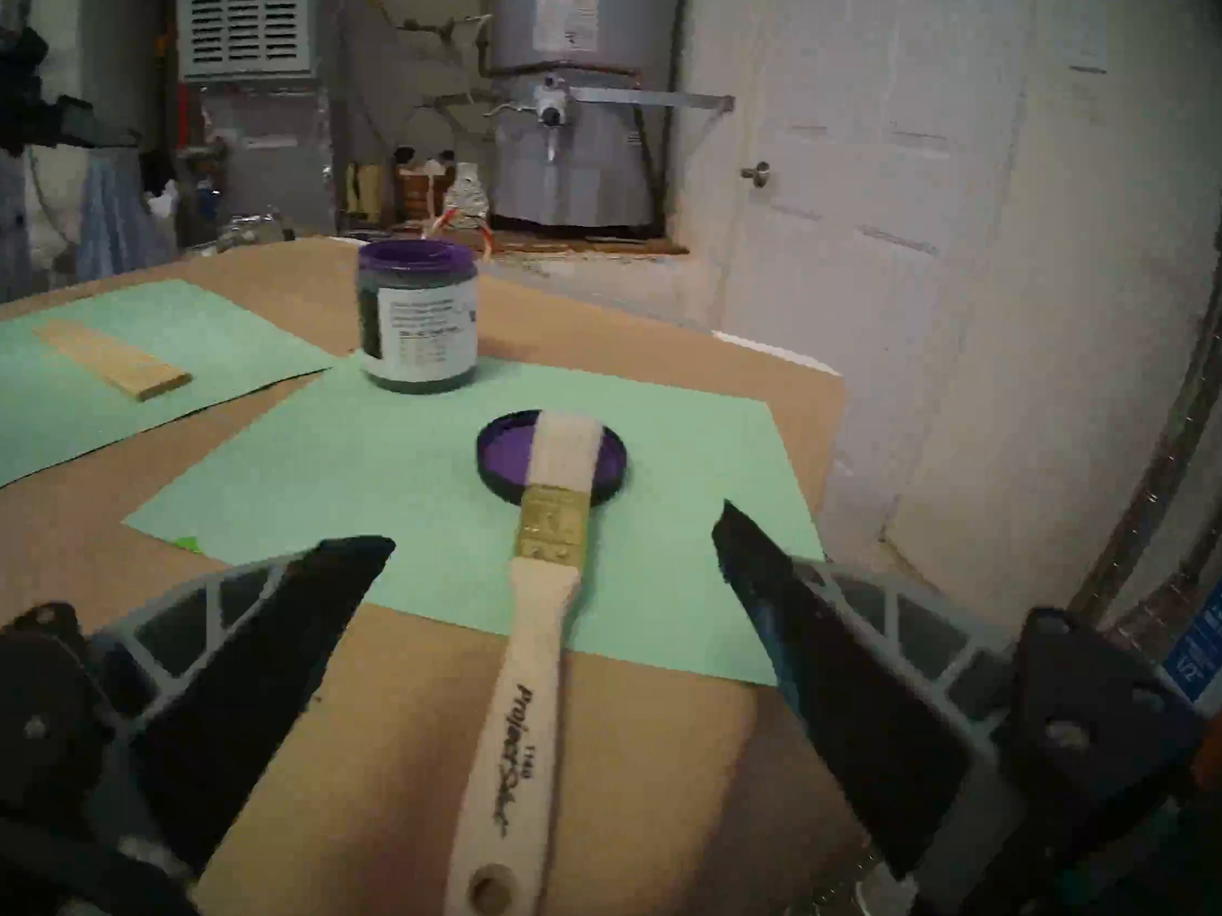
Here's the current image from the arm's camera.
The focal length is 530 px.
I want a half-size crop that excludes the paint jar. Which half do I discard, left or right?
left

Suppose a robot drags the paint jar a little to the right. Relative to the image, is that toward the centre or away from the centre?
toward the centre

